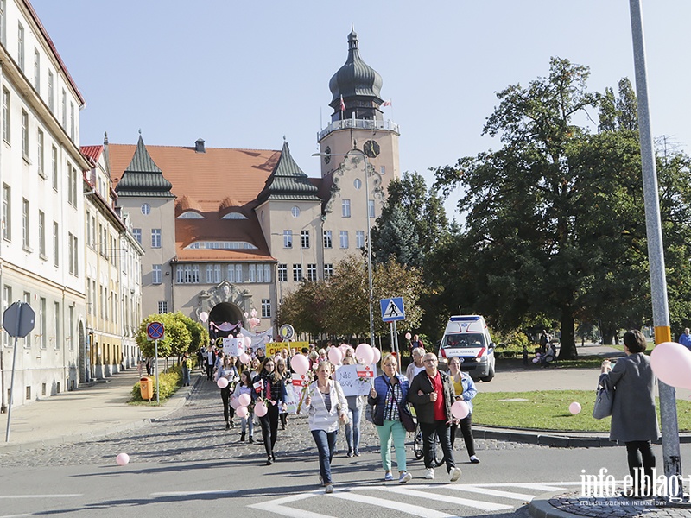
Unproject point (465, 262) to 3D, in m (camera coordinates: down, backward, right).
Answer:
(0.22, -49.80, 6.78)

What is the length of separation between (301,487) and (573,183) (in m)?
39.1

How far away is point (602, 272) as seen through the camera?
4367 centimetres

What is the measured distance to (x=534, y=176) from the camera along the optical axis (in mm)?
48182

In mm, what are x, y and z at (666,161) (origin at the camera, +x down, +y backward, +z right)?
(-5135, -46247, 16804)

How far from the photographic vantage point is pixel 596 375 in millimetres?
34765

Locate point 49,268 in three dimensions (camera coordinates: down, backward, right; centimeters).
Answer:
(35, -3331, -1132)

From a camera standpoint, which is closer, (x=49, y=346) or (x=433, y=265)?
(x=49, y=346)

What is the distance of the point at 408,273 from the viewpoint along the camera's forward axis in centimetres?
5127

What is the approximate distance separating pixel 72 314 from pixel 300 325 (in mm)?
37850

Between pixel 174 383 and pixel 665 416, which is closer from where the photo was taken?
pixel 665 416

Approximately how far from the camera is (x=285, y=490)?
35.5ft

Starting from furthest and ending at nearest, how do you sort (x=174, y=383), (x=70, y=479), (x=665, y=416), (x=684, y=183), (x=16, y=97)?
(x=684, y=183) > (x=174, y=383) > (x=16, y=97) > (x=70, y=479) > (x=665, y=416)

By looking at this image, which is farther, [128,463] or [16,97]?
[16,97]

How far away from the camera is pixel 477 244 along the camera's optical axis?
50095mm

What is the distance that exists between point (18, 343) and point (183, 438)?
38.0ft

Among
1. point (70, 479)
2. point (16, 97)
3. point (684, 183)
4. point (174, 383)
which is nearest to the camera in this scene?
point (70, 479)

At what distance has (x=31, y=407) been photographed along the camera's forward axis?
27388 mm

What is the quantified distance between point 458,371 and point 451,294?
37.8 meters

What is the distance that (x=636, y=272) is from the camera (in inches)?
1696

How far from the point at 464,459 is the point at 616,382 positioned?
15.6 ft

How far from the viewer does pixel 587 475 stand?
36.6 feet

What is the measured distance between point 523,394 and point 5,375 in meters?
14.9
